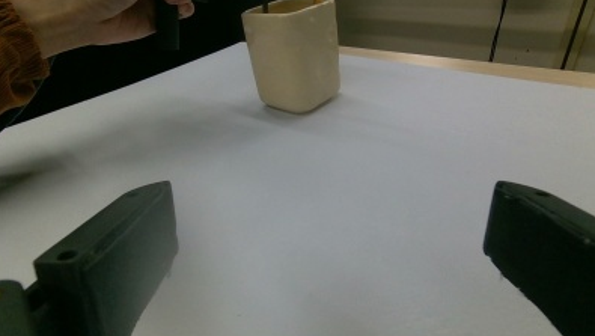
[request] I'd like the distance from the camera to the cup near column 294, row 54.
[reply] 33.4 centimetres
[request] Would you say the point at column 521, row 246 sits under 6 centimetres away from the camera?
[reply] nope
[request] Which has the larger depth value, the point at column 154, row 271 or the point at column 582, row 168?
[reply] the point at column 582, row 168
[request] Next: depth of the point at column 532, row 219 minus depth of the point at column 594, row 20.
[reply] -100.6 centimetres
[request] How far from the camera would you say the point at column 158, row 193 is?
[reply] 8.1 centimetres
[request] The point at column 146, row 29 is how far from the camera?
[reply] 34.7 centimetres
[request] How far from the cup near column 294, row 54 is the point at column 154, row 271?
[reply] 29.4 centimetres
